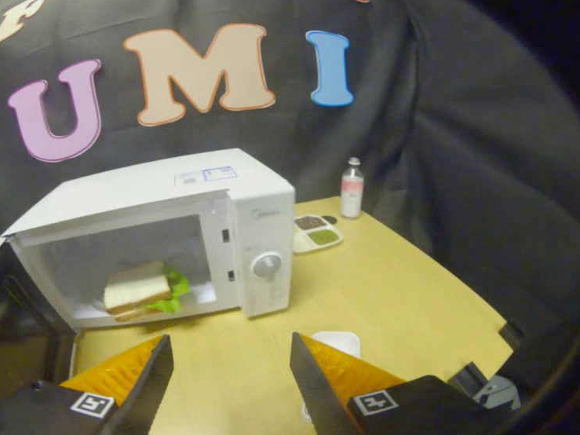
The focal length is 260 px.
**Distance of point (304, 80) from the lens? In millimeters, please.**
627 millimeters

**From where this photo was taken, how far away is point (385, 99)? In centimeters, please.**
75.7 centimeters

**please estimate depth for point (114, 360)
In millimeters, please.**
79 millimeters

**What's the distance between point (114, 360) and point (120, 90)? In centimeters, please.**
62.4 centimeters

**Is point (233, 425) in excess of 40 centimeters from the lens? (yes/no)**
no

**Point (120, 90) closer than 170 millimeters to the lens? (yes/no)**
no

